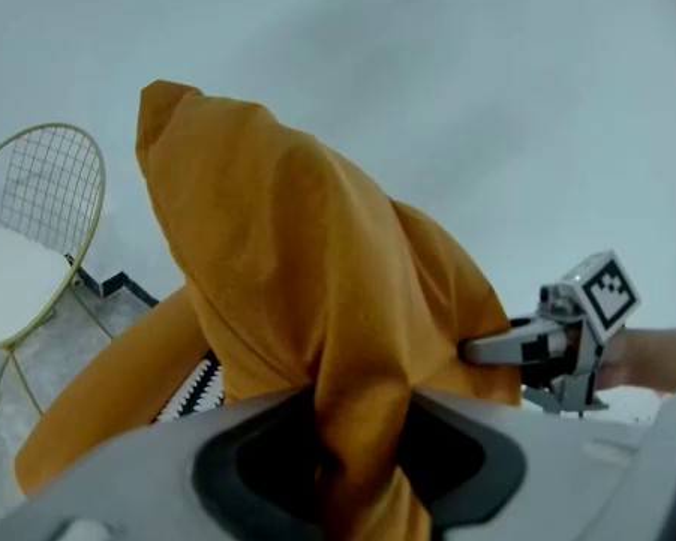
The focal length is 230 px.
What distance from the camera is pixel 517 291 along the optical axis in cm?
60.4

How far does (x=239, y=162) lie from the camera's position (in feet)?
0.337

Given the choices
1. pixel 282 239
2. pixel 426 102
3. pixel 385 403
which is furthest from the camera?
pixel 426 102

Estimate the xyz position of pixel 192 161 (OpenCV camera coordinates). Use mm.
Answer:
(-81, -61, 107)

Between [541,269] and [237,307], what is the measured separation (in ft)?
2.719

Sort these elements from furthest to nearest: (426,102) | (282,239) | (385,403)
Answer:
(426,102), (282,239), (385,403)

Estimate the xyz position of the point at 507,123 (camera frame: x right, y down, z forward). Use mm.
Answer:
(411, -368, 414)

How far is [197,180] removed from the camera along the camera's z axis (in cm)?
10.5

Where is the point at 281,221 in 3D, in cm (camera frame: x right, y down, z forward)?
(-2.5, -2.2, 9.7)

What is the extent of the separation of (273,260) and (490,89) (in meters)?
0.649

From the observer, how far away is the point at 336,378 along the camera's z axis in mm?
82

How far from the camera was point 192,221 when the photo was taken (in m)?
0.105

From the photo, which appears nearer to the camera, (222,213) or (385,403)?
(385,403)

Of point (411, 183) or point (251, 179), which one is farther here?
point (411, 183)

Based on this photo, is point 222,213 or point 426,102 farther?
point 426,102

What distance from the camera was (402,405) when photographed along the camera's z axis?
7.6 centimetres

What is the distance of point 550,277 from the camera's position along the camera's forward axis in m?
0.567

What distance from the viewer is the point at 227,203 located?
0.101 meters

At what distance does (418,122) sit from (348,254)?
54.3 centimetres

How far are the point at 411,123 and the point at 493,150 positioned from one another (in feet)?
0.716

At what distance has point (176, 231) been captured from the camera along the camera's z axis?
108mm

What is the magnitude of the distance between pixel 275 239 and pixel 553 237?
795mm
